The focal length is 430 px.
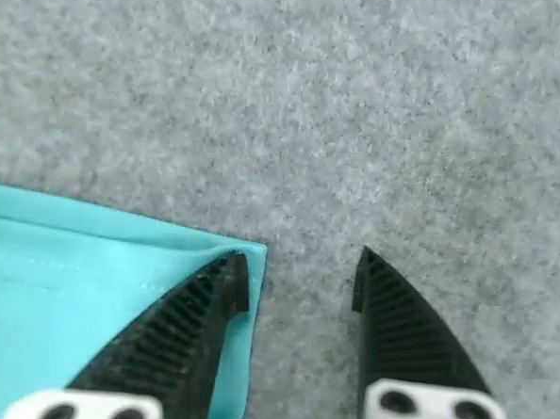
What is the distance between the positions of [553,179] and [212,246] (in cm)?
12.2

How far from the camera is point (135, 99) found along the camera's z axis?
0.437 feet

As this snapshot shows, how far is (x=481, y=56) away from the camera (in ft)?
0.488

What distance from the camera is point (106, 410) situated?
0.241ft

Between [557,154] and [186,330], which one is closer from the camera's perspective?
[186,330]

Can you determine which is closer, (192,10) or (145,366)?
(145,366)

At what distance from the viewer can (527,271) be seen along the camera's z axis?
0.154 m

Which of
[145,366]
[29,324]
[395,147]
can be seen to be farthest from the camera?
[395,147]

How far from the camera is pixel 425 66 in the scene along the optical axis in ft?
0.476

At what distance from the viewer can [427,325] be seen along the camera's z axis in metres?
0.100

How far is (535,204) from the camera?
0.505 ft

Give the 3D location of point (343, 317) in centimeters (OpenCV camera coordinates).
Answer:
(2.1, 3.5, 14.0)

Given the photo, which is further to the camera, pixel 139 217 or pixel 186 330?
pixel 139 217

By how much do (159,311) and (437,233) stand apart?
9.5cm

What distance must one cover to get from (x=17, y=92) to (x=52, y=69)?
1.2cm

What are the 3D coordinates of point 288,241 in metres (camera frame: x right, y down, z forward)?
(0.003, 0.010, 0.137)

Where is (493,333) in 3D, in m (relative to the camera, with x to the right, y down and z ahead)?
(0.074, 0.043, 0.152)

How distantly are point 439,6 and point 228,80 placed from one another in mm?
76

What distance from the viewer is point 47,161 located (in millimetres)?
128

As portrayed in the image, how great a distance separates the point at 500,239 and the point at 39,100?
15.7cm

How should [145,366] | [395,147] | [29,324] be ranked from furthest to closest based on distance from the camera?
[395,147], [29,324], [145,366]

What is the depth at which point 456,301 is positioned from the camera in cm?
14.8

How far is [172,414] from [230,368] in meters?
0.056
